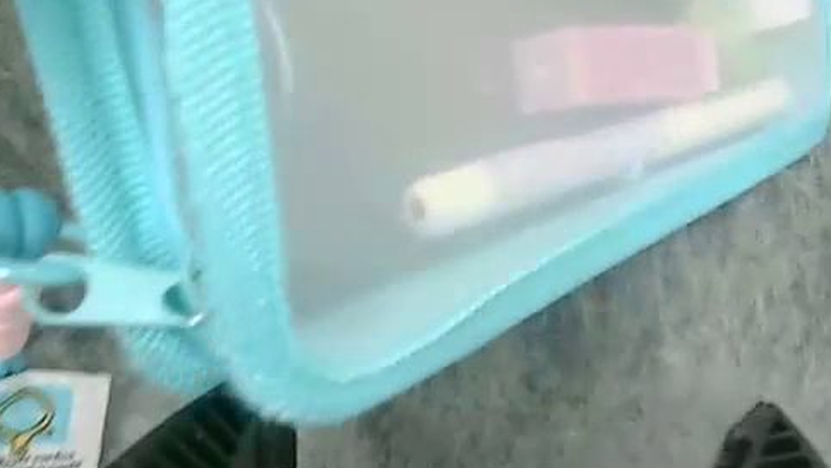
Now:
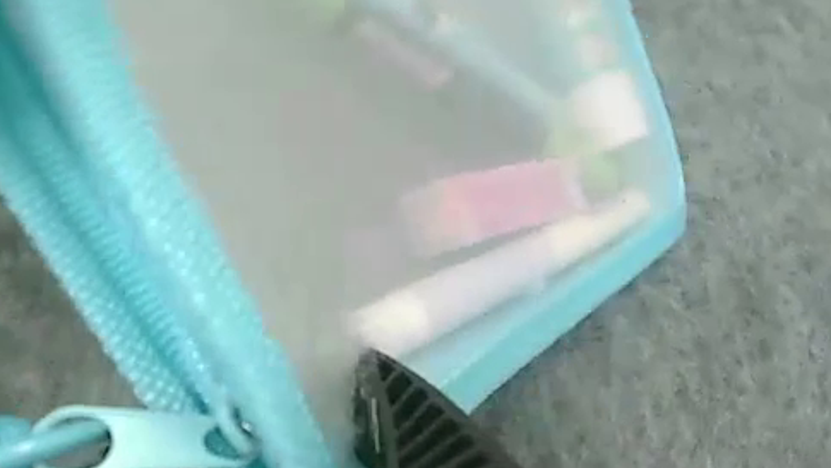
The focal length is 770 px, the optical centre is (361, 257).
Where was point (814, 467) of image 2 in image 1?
out of view
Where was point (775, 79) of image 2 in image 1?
out of view
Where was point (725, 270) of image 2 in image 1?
out of view
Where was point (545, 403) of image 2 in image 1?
[653, 276]
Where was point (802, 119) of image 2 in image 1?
out of view
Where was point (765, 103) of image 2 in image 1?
out of view
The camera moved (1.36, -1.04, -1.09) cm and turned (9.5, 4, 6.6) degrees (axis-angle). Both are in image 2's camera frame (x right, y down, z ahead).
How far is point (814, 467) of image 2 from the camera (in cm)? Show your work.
Same point in image 1: out of view, so can't triangulate
Depth ~ 25.9 cm
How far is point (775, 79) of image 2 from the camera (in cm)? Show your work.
Same point in image 1: out of view, so can't triangulate
Depth ~ 28.5 cm
